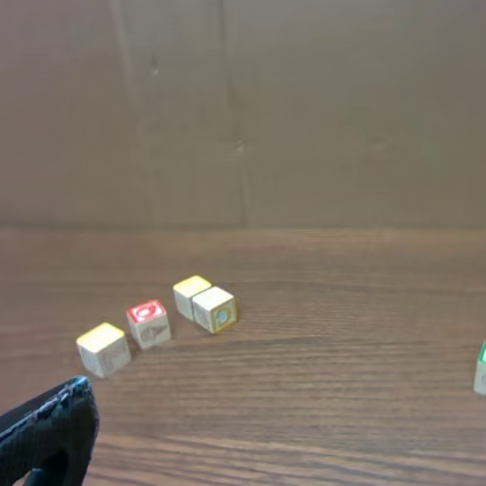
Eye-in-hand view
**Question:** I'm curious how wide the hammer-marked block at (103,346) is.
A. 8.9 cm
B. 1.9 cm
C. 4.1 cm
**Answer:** C

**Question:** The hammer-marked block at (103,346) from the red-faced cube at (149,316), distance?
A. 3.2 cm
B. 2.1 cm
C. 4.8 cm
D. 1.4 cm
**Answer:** C

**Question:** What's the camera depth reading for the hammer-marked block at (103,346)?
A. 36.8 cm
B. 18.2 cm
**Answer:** A

